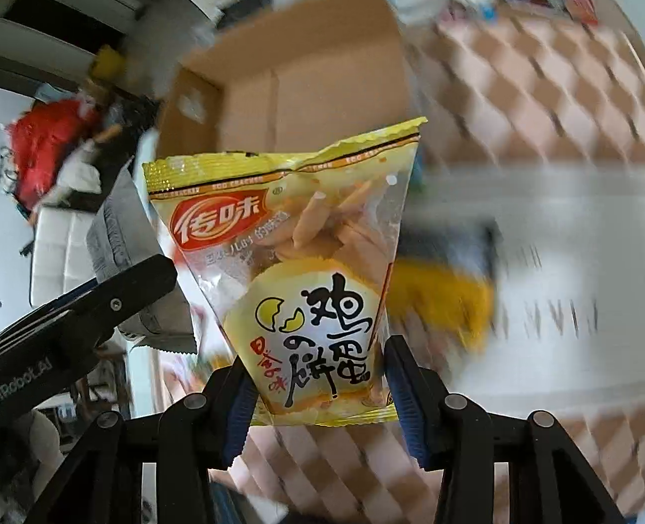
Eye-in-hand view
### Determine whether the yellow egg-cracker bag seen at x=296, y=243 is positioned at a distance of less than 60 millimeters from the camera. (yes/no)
No.

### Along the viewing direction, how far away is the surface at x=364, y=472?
That's 330 millimeters.

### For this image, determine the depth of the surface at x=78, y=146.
1232 millimeters from the camera.

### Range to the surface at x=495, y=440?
Maybe 63 millimeters.

